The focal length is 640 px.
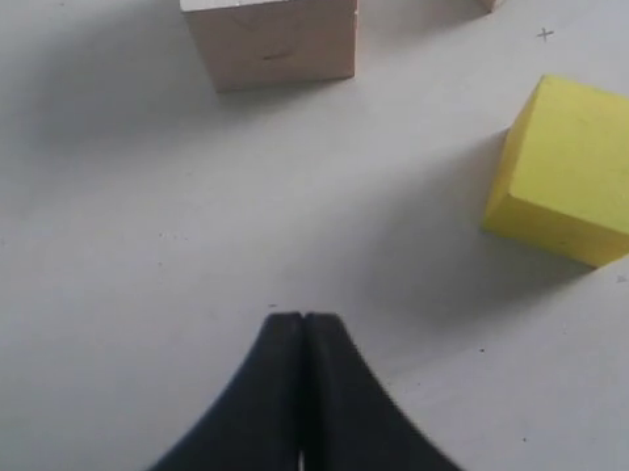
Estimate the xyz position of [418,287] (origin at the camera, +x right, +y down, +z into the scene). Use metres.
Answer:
(0.051, 0.026, 0.320)

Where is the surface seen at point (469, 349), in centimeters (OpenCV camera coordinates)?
(7.3, 5.3, 31.2)

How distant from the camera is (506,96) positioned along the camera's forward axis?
0.340 m

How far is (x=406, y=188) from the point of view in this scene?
33.2 centimetres

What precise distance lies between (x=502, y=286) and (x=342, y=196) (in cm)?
9.0

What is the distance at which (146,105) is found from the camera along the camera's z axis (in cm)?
35.2

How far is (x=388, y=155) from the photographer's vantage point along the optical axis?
337 millimetres

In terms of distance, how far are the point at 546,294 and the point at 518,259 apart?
21mm

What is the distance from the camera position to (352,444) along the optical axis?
0.077m

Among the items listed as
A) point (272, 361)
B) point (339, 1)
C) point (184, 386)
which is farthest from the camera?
point (184, 386)

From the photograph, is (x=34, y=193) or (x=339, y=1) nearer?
(x=339, y=1)

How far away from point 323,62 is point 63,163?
0.150m

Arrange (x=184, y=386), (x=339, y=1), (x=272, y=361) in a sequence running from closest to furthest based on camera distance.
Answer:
(x=272, y=361)
(x=339, y=1)
(x=184, y=386)

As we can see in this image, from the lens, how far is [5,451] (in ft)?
1.030

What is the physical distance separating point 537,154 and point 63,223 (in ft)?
0.776

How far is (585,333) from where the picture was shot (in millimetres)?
311

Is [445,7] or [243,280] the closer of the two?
[243,280]

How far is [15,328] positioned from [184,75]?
0.520 feet

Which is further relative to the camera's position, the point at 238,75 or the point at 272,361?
the point at 238,75

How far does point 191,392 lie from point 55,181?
134 millimetres

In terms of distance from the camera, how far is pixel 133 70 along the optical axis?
1.172ft

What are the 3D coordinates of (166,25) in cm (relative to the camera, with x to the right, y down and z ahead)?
(-8.5, -12.0, 36.2)

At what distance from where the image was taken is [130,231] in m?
0.336
